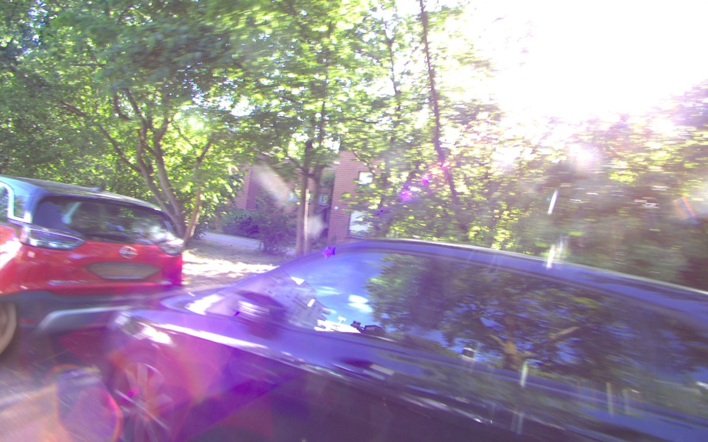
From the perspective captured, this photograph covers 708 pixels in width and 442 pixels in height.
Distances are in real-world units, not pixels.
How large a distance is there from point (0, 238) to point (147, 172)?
9020mm

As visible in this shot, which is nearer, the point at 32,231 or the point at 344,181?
the point at 32,231

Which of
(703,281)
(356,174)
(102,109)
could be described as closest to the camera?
(703,281)

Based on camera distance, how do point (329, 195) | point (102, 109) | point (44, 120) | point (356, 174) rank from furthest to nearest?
point (329, 195), point (356, 174), point (102, 109), point (44, 120)

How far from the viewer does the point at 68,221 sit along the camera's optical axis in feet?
10.6

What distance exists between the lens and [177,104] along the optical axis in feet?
15.5

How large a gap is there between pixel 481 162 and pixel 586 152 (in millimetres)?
5063

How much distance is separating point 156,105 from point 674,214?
7.89m

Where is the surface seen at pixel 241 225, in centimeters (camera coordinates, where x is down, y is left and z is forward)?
(-32, 770, 2458)

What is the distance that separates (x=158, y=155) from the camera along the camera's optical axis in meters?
11.0

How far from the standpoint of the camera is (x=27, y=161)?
35.5ft

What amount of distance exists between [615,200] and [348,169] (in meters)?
19.6

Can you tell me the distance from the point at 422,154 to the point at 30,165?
11396 millimetres

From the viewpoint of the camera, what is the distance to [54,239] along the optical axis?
305 centimetres

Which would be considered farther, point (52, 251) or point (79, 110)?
point (79, 110)

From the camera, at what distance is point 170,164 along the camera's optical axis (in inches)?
537

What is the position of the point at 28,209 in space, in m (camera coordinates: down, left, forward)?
(-0.18, 2.79, 3.10)

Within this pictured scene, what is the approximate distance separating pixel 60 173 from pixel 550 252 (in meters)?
12.8

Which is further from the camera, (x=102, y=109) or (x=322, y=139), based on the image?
(x=102, y=109)

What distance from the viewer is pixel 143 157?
460 inches

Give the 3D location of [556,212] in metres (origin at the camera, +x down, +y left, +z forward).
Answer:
(-0.22, -2.54, 4.59)

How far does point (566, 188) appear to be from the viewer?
413cm

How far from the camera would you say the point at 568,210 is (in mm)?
4327
